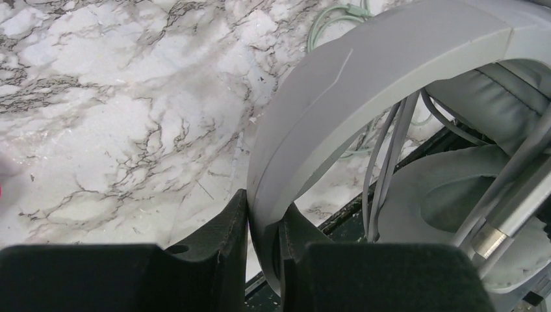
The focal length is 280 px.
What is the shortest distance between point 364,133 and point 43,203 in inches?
14.71

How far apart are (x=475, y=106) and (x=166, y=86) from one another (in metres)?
0.262

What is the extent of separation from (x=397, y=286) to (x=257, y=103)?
0.305m

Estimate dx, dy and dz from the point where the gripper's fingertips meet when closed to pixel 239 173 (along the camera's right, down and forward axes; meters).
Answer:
(-0.038, -0.002, 0.183)

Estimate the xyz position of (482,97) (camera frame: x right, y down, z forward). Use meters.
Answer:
(0.082, -0.025, 0.112)

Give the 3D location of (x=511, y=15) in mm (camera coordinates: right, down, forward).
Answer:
(71, -44, 84)

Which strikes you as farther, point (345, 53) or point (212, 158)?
point (212, 158)

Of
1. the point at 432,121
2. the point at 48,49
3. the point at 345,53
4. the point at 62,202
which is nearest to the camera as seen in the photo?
the point at 345,53

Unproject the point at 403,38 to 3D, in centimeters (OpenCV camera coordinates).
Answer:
(3.9, -3.7, 8.6)

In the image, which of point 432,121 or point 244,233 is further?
point 432,121

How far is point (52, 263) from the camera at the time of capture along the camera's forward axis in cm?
3.2

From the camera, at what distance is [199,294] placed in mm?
53

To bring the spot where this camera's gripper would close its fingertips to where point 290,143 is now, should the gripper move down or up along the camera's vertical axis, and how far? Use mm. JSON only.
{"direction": "up", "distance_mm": 24}

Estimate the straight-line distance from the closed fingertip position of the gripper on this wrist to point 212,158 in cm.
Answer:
18.1

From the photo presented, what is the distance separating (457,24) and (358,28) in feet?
0.100

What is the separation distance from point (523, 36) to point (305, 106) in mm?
67

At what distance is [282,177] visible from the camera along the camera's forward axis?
0.312 ft

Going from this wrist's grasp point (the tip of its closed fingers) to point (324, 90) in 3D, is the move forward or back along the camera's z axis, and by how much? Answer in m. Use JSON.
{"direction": "back", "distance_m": 0.058}

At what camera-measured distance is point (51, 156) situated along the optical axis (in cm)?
25.8

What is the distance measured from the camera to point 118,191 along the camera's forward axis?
0.940 ft

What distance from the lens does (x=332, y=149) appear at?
0.088 meters

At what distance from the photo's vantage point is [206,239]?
0.081m

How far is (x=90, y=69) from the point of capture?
25.6cm

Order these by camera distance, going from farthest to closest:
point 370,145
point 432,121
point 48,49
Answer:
point 432,121 → point 370,145 → point 48,49

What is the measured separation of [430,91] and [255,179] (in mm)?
86

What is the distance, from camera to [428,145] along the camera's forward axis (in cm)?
44.4

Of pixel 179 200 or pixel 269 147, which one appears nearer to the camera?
pixel 269 147
